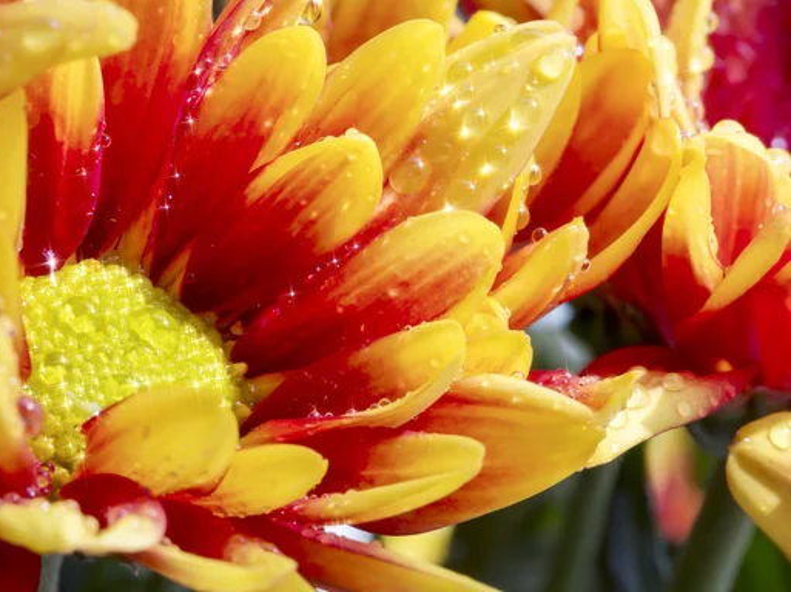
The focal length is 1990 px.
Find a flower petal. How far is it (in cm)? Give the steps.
Position in the image: (375, 292)
Edge pixels: (236, 359), (498, 230)
Span in pixels = sqrt((498 - 236)**2 + (359 - 230)**2) = 292 px
Real span ~ 1.8 cm
Distance from the camera = focal length * real span / span in pixels = 1990 * 1.8 / 292 = 12.3 cm
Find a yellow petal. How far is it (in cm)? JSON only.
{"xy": [71, 528], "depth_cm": 10.0}
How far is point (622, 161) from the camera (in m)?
0.14
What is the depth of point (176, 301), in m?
0.14
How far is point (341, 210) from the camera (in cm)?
12.5
